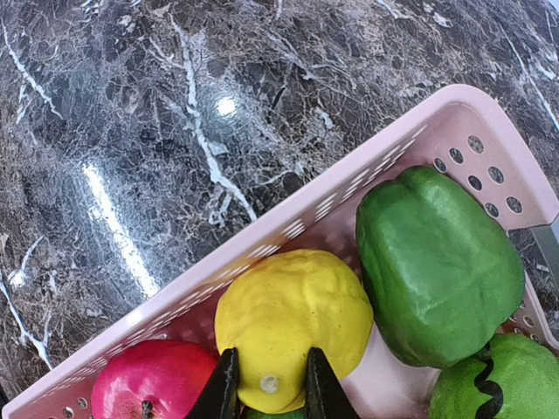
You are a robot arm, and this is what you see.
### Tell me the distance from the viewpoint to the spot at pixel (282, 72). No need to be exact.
I'd say 179 mm.

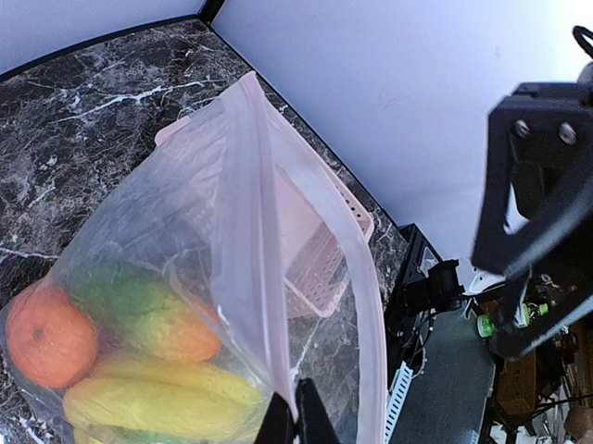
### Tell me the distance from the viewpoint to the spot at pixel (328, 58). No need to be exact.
I'd say 604 mm.

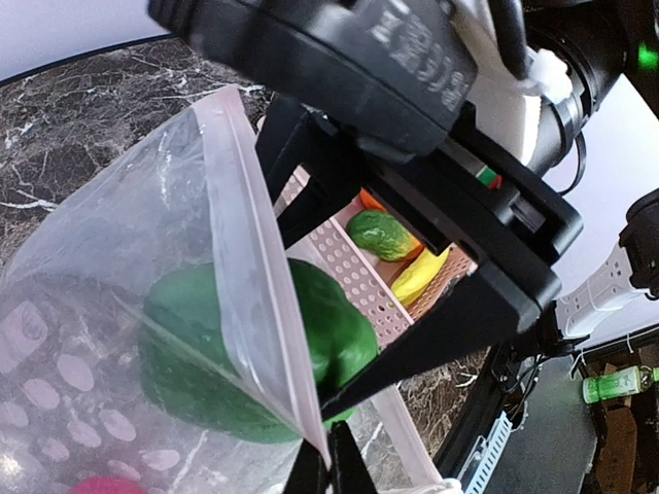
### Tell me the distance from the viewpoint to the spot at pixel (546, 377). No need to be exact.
I'd say 583 mm.

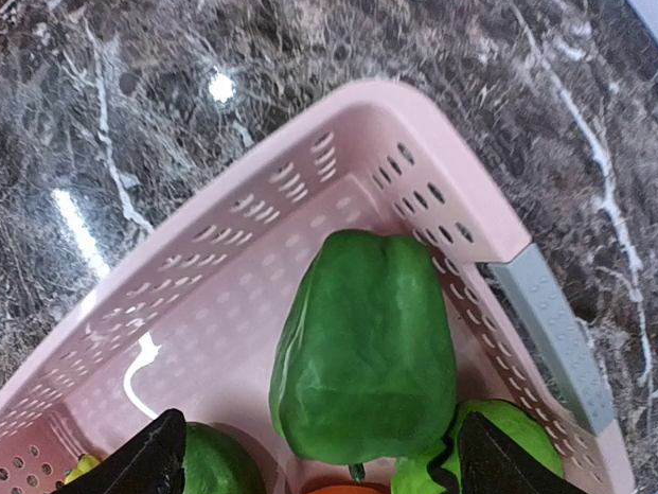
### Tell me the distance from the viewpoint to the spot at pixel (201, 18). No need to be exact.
I'd say 171 mm.

